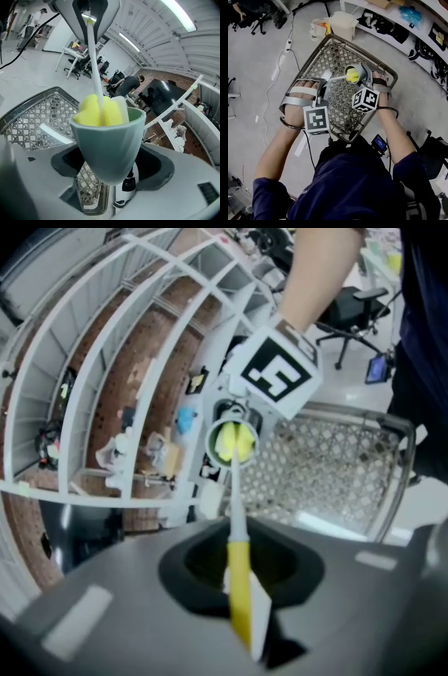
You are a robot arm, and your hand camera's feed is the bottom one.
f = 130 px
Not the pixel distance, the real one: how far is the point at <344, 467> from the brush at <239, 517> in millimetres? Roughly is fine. 403
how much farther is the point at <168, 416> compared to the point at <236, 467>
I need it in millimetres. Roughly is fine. 1306
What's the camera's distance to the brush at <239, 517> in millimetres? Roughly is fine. 100
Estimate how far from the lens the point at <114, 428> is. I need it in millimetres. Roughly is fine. 1105
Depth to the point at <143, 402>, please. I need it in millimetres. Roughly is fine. 741
